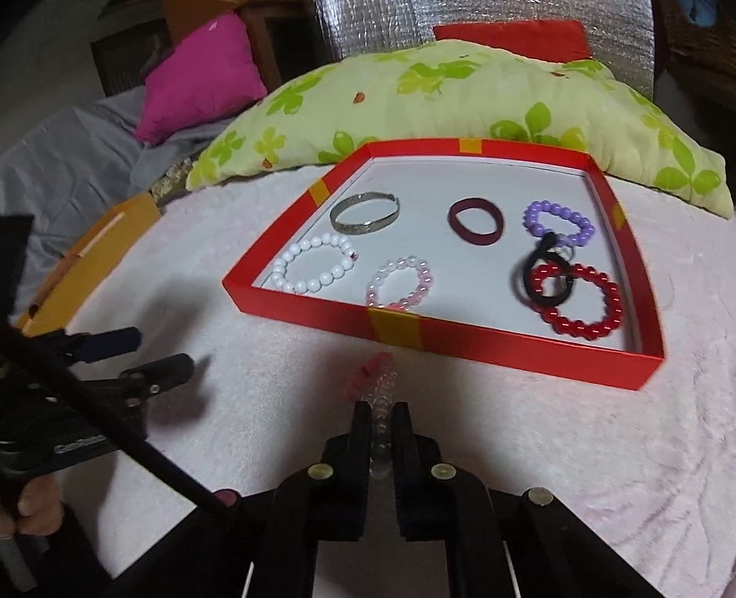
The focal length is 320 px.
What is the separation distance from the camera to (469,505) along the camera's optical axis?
2.23 inches

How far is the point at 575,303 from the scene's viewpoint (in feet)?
0.525

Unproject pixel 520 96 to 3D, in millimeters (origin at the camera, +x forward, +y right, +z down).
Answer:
(275, 171, -239)

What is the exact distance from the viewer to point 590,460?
0.102 meters

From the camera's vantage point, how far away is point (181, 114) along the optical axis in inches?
24.06

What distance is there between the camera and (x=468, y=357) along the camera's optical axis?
0.498 feet

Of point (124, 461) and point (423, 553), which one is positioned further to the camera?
point (124, 461)

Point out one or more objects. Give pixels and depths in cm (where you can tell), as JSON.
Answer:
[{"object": "bracelet", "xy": [379, 393]}, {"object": "red tray", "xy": [474, 342], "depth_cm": 14.1}]

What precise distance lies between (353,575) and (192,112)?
0.921 m

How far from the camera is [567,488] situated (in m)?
0.097

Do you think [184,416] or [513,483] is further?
[184,416]

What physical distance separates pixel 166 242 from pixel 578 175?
531 millimetres

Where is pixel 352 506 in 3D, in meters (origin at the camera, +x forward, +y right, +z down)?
(0.063, -0.004, 0.049)

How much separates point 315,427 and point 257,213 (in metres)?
0.280

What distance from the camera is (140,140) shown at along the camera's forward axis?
0.590 meters

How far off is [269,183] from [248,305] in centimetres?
28.4

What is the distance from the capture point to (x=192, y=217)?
1.351 ft

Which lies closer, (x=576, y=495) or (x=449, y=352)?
(x=576, y=495)
